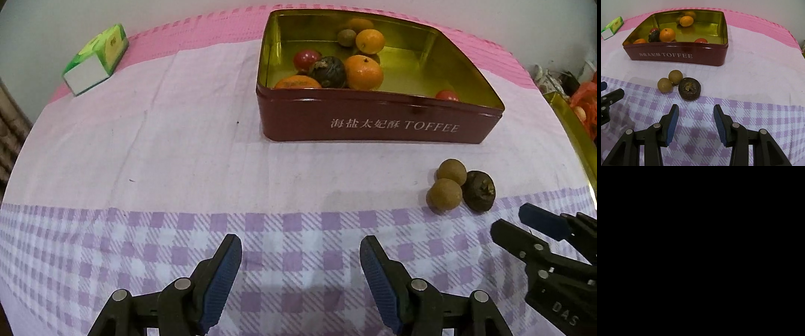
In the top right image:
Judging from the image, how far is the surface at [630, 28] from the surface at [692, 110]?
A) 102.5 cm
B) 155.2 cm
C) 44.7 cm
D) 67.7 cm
C
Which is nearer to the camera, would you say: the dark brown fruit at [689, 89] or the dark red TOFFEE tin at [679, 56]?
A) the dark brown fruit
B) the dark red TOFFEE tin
A
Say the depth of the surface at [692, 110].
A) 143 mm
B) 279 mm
A
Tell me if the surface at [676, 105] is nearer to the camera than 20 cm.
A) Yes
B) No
A
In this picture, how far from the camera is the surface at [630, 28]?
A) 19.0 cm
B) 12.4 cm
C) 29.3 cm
C
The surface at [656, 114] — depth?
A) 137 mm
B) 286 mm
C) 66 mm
A
